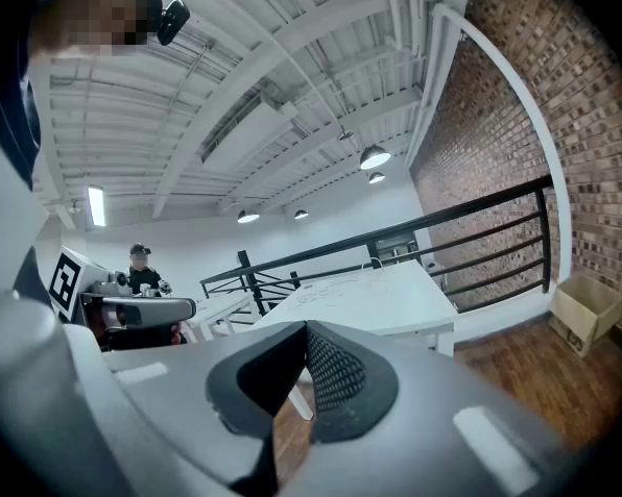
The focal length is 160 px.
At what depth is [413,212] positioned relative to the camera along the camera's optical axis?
15.582 feet

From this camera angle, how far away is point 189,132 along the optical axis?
134.1cm

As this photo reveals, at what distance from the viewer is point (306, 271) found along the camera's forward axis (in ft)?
20.492

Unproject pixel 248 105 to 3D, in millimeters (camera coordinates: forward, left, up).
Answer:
(1355, 716, 1650)

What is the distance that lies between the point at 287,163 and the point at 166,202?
287.6 centimetres

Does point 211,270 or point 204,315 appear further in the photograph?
point 211,270

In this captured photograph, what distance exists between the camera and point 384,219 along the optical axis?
5.241 meters

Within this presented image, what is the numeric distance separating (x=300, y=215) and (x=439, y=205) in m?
4.300

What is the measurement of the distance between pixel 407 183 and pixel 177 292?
729.0 cm

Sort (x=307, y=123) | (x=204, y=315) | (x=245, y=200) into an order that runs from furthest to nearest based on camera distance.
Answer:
(x=245, y=200), (x=307, y=123), (x=204, y=315)

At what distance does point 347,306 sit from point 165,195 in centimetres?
330.9

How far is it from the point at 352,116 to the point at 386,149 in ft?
6.581

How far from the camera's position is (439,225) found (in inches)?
130.27

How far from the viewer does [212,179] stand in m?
2.839

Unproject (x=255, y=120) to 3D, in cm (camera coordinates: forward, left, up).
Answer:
(146.8, 65.3, 150.2)

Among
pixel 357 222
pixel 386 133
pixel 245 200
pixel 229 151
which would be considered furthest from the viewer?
pixel 357 222

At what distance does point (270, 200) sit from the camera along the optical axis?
542.2 centimetres

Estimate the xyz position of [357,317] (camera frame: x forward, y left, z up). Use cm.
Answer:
(49.2, -15.5, -23.0)

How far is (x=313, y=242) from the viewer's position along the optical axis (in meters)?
6.484

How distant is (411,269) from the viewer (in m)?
0.714

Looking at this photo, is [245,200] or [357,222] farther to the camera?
[357,222]

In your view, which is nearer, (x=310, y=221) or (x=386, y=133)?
(x=386, y=133)

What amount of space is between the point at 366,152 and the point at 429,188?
8.428 feet
